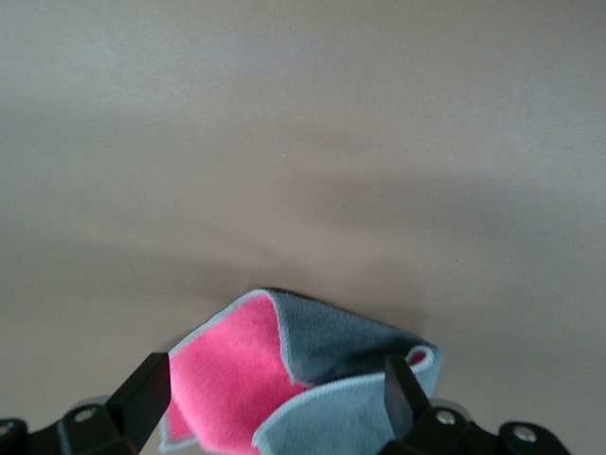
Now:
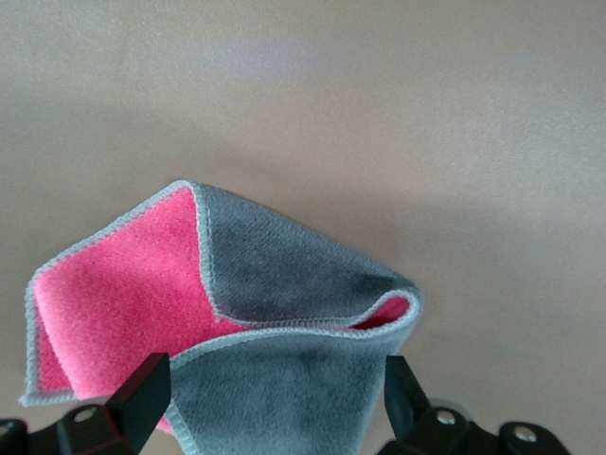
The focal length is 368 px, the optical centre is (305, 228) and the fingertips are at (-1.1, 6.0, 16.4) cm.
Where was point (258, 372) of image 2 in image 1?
[325, 421]
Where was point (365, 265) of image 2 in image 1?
[399, 338]
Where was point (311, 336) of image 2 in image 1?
[360, 388]
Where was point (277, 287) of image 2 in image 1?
[335, 358]
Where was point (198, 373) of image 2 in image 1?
[283, 426]
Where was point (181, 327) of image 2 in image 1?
[266, 390]
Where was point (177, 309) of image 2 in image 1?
[262, 377]
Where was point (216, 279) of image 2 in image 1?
[292, 358]
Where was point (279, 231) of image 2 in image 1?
[335, 322]
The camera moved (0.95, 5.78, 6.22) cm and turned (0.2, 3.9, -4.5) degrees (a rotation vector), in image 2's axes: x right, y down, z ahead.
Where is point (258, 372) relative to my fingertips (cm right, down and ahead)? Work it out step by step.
In image 1: (325, 421)
Lens distortion: small
With the camera's turn undone = (325, 421) rotated by (-0.2, -3.9, 4.5) degrees = (285, 423)
Parallax in y = 423 − 372 = 51 px
Pixels from centre = 423 − 228 = 195 px
Depth = (focal length × move down − pixels from centre × move ahead) ÷ parallax = (368 × 5.78 − 195 × 6.22) ÷ 51 = (2127.04 − 1212.9) ÷ 51 = 914.14 ÷ 51 = 17.9 cm
Right of the camera = (x − centre x) × depth ÷ focal length = (258 − 305) × 17.9 ÷ 368 = -2.3 cm
Down from the camera = (y − centre y) × depth ÷ focal length = (372 − 228) × 17.9 ÷ 368 = 7.0 cm
From the fingertips = (right, down, depth) − fingertips = (-2.3, 7.0, 17.9) − (-1.1, 6.0, 16.4) = (-1.2, 1.0, 1.5) cm
Between the fingers? maybe
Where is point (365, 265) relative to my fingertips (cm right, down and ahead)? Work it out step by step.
In image 1: (399, 338)
Lens distortion: small
With the camera's turn undone = (399, 338) rotated by (-0.2, -3.9, 4.5) degrees = (364, 344)
Parallax in y = 344 − 265 = 79 px
Pixels from centre = 344 − 228 = 116 px
Depth = (focal length × move down − pixels from centre × move ahead) ÷ parallax = (368 × 5.78 − 116 × 6.22) ÷ 79 = (2127.04 − 721.52) ÷ 79 = 1405.52 ÷ 79 = 17.8 cm
Right of the camera = (x − centre x) × depth ÷ focal length = (365 − 305) × 17.8 ÷ 368 = 2.9 cm
Down from the camera = (y − centre y) × depth ÷ focal length = (265 − 228) × 17.8 ÷ 368 = 1.8 cm
From the fingertips = (right, down, depth) − fingertips = (2.9, 1.8, 17.8) − (-1.1, 6.0, 16.4) = (4.0, -4.2, 1.4) cm
Between the fingers? no
